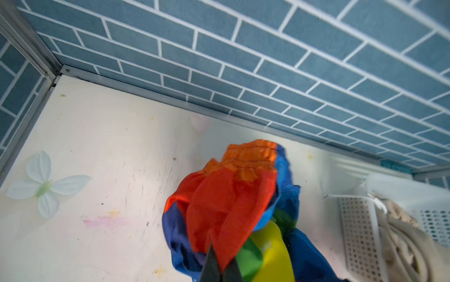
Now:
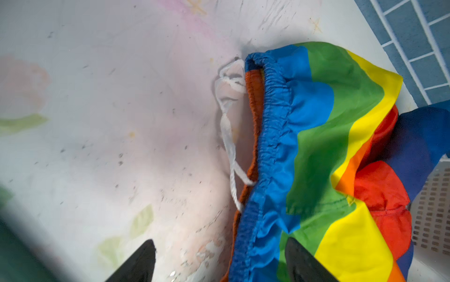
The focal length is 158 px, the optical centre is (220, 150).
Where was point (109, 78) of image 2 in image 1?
out of view
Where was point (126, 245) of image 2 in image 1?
out of view
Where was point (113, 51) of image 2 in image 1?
[72, 272]
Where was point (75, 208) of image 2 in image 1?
out of view
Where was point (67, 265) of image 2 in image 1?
out of view
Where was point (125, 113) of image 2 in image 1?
out of view
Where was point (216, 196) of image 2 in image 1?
out of view
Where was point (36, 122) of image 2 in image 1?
out of view
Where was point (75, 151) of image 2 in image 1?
out of view
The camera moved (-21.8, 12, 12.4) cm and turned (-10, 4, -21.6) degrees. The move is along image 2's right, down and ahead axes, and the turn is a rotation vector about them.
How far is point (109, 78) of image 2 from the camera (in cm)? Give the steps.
Match in image 1: out of view, so can't triangulate
Estimated depth ≈ 14.1 cm
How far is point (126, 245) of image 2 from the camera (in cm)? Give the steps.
Match in image 1: out of view, so can't triangulate
Estimated depth ≈ 14.6 cm
